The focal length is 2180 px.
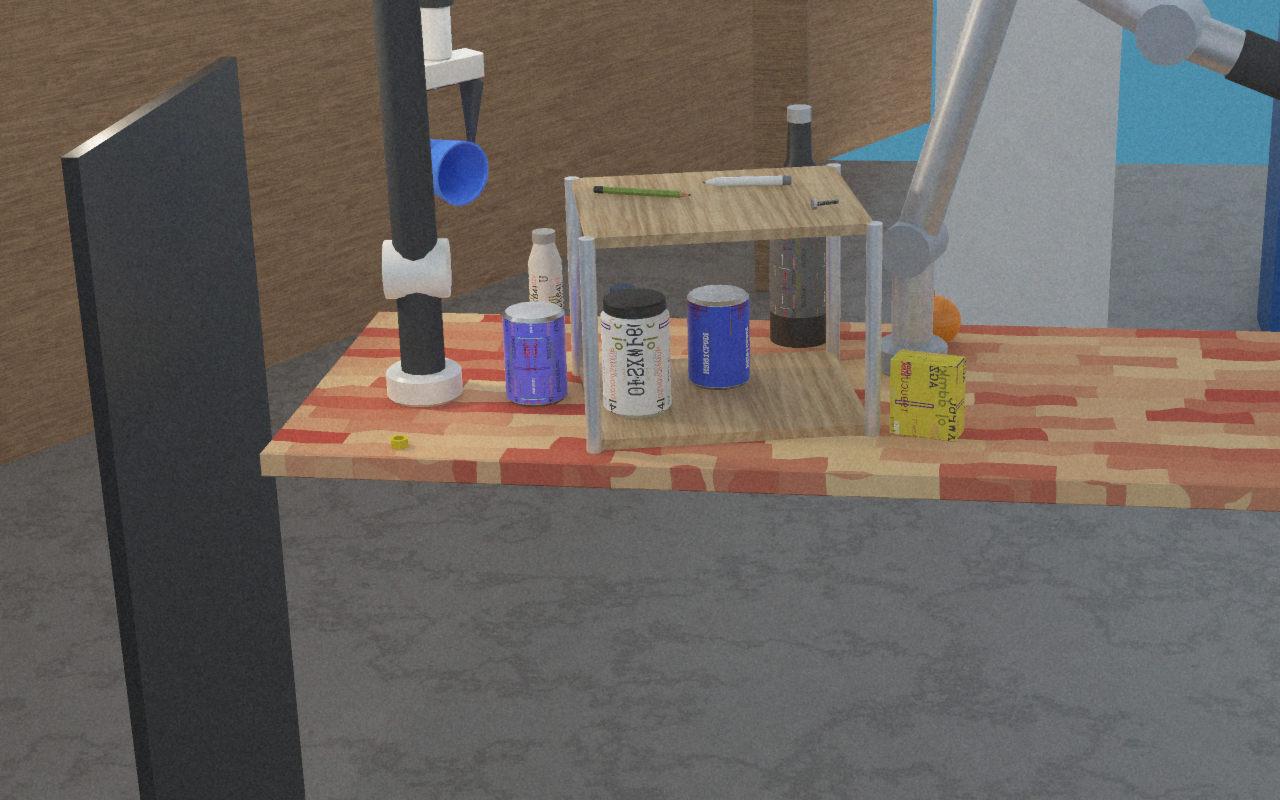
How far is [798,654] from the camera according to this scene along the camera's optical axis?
388.6 centimetres

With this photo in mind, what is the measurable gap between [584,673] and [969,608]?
2.429 ft

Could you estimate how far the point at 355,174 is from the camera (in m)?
5.502

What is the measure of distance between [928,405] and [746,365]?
0.251 metres

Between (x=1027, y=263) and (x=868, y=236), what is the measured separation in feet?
7.665

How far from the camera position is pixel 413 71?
96.50 inches

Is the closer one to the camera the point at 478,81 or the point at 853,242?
the point at 478,81

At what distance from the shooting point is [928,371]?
95.76 inches

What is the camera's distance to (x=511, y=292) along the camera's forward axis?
19.408 ft

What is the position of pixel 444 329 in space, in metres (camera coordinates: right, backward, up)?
(-0.257, -2.868, 0.093)

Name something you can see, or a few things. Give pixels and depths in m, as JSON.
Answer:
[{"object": "can", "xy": [718, 337], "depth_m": 2.563}, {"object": "pencil", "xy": [639, 192], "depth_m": 2.520}]

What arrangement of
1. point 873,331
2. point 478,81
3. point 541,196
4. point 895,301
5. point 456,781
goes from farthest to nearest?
point 541,196, point 456,781, point 478,81, point 895,301, point 873,331

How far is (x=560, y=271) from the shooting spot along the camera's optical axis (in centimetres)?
282.6

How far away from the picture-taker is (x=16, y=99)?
4674 mm

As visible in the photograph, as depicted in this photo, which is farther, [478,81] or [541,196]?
[541,196]

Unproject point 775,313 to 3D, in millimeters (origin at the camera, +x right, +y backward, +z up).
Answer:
(171, -2762, 109)

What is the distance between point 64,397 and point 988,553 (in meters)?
2.112

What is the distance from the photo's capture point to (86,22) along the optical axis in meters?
4.774
